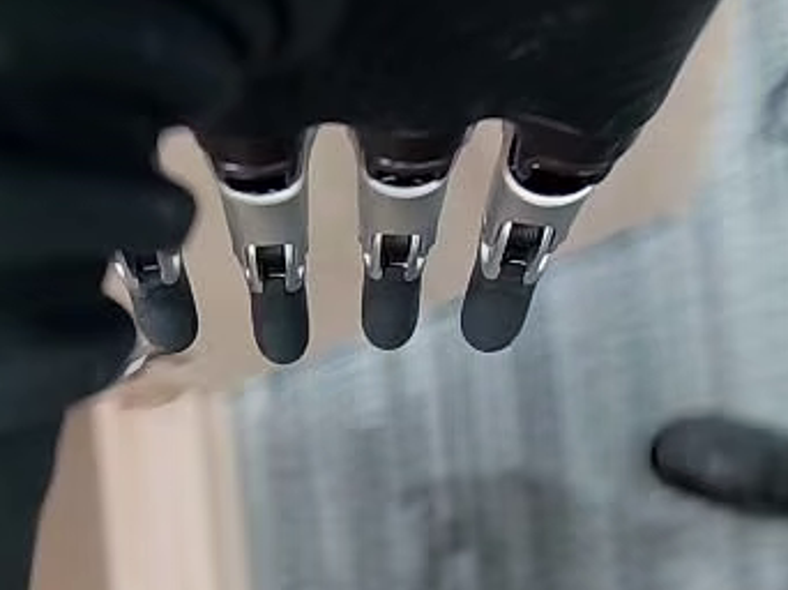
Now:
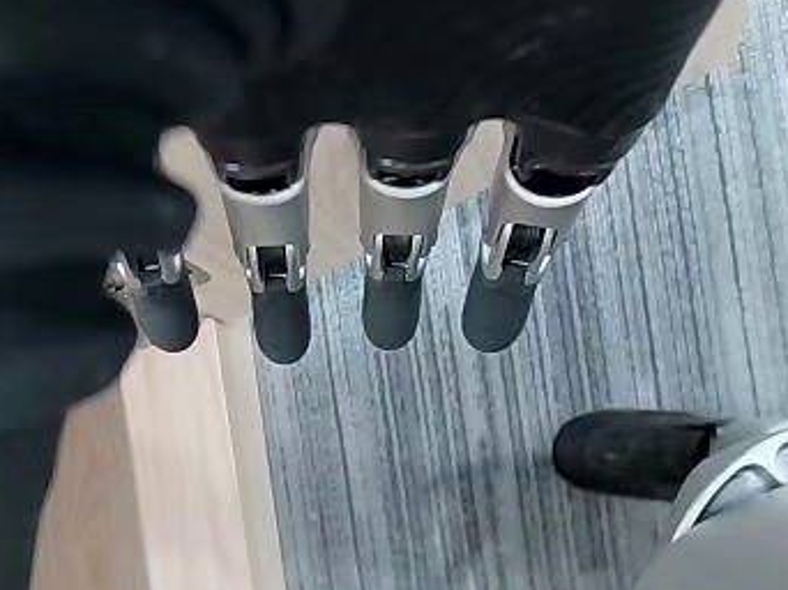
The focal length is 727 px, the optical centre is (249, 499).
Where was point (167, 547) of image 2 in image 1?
out of view
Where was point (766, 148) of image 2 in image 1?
[716, 281]
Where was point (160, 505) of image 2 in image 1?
[137, 564]
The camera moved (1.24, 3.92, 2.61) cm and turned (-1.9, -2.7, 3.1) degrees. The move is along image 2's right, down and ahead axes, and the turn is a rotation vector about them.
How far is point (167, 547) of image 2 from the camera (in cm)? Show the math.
In image 1: out of view, so can't triangulate
Depth ~ 69.3 cm
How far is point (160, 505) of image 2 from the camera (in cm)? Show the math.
In image 1: (137, 564)
Lens distortion: small
Without the rotation = (137, 564) rotated by (1.9, 2.7, -3.1) degrees = (175, 544)
Disparity in y = 544 - 505 = 39 px
Pixels from centre = 544 - 499 = 45 px
Depth = (focal length * move down - pixels from centre * move ahead) / disparity = (727 * 3.92 - 45 * 2.61) / 39 = (2849.84 - 117.45) / 39 = 2732.39 / 39 = 70.1 cm
